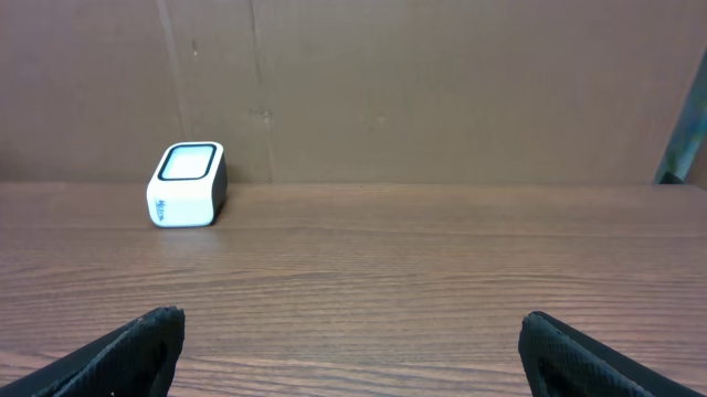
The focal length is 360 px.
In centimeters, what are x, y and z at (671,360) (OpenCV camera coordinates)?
(26.7, 13.6, 29.6)

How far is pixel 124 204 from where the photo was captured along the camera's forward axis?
0.575m

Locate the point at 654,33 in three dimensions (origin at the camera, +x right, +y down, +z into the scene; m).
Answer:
(0.433, -0.233, 0.505)

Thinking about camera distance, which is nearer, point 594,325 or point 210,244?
point 594,325

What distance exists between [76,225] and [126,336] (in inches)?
22.26

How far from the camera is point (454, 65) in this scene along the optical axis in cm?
54.3

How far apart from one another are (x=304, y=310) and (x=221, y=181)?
28.0cm

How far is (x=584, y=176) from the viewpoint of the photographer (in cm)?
60.7

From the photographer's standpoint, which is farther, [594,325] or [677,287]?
[677,287]

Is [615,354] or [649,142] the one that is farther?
[649,142]

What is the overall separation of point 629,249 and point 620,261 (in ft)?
0.125

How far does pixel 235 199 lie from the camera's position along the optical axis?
23.16 inches

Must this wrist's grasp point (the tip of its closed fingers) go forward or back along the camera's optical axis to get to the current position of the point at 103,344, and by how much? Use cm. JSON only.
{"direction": "back", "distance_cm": 2.4}

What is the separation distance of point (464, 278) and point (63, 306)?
1.387 ft

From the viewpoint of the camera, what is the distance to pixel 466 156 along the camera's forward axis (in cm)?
60.4

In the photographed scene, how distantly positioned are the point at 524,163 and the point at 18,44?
85.4 cm

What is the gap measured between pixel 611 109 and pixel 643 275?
0.287 meters

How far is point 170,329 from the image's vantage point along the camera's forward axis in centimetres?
9.1

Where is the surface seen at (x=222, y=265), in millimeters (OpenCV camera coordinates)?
(-151, 81, 424)

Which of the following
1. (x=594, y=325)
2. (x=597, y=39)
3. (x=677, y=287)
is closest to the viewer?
(x=594, y=325)

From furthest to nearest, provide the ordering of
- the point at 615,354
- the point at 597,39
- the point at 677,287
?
the point at 597,39 → the point at 677,287 → the point at 615,354

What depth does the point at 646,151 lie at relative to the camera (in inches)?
22.88

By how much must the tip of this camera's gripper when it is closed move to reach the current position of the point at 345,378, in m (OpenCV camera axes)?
(-0.004, 0.111, 0.190)

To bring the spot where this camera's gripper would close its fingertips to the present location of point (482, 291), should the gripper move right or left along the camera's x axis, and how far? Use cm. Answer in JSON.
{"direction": "right", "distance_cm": 13.8}

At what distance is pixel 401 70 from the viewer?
21.65 inches

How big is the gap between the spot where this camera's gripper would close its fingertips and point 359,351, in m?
0.236

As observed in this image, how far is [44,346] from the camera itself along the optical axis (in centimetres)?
31.8
